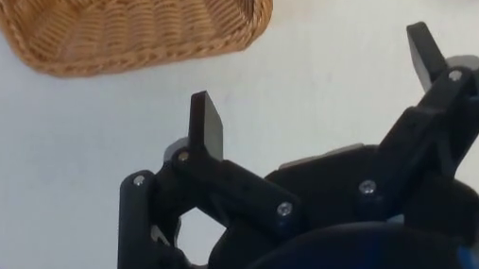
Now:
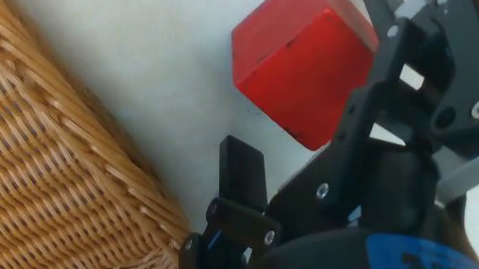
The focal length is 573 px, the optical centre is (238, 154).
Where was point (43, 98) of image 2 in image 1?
out of view
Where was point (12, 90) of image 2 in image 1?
out of view
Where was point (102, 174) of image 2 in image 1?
out of view
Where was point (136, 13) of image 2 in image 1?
out of view
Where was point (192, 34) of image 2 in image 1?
out of view
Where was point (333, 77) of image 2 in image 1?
out of view
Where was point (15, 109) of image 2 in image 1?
out of view
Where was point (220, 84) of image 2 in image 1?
out of view
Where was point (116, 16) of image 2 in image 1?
out of view
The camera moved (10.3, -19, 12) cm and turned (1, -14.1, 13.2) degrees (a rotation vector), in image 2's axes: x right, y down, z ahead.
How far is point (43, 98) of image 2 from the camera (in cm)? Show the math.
Match in image 1: out of view, so can't triangulate
Depth by eye ≈ 21.5 cm
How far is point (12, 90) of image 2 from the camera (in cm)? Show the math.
Match in image 1: out of view, so can't triangulate
Depth by eye ≈ 27.4 cm
